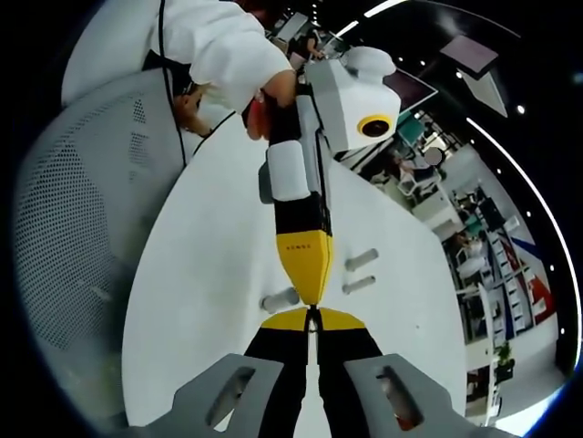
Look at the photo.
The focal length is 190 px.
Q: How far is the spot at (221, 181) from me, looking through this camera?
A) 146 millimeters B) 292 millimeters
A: B
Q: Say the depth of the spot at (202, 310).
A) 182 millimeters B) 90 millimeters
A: A
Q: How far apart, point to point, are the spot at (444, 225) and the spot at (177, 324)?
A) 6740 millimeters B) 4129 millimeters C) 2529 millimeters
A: B
